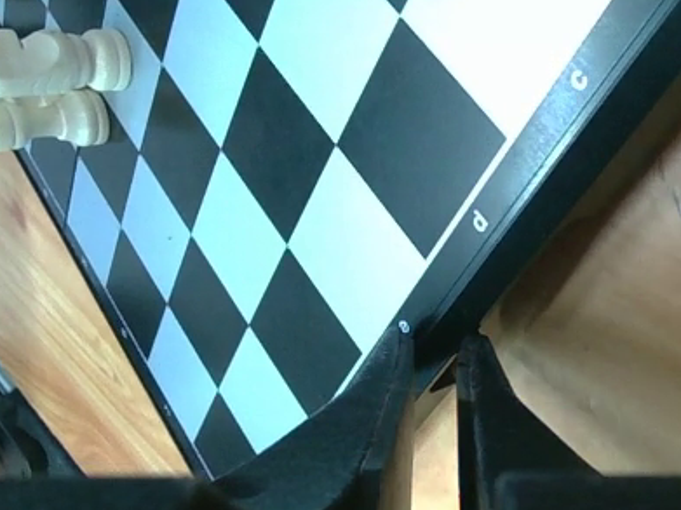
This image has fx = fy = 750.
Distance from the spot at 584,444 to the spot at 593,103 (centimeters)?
7.0 cm
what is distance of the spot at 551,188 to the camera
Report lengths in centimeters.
11.7 cm
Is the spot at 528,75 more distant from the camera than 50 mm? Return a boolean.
true
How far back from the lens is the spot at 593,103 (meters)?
0.106 m
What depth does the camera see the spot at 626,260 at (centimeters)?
12.4 cm
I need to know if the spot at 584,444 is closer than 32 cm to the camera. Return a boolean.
true
